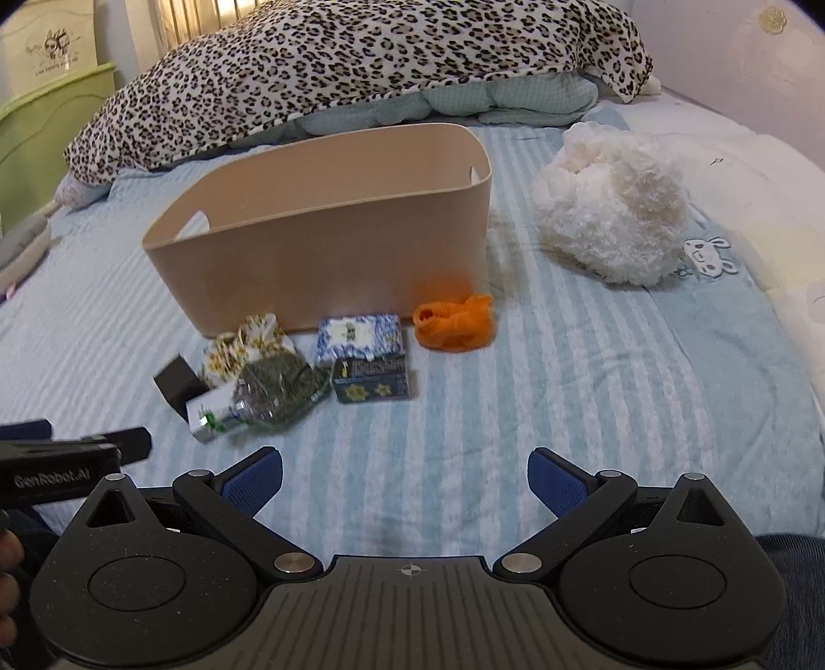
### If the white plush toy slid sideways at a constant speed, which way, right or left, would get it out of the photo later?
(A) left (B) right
A

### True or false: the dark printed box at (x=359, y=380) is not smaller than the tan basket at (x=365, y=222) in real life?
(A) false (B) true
A

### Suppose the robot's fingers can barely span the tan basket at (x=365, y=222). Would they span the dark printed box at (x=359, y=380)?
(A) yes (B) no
A

